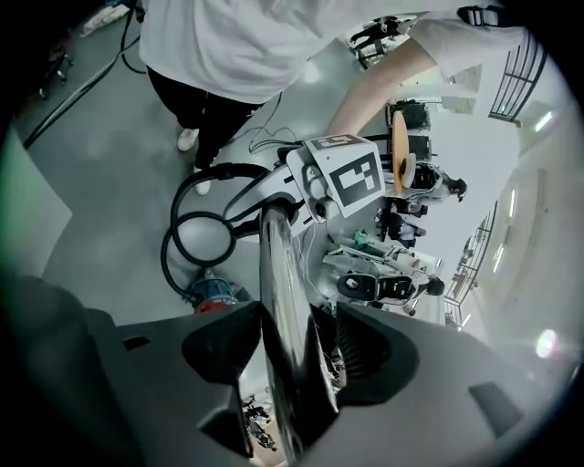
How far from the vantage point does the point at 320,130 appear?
5.182 feet

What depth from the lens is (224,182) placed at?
0.970m

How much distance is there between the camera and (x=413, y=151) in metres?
2.462

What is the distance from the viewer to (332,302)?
274.6 cm

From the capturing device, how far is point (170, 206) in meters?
0.826

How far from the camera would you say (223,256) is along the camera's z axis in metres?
1.078

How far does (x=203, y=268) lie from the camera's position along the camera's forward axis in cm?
99.6

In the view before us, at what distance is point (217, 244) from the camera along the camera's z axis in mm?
1035

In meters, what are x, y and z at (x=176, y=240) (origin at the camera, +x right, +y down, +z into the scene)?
(-0.849, 0.030, 0.808)

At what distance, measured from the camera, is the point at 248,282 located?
130.5cm
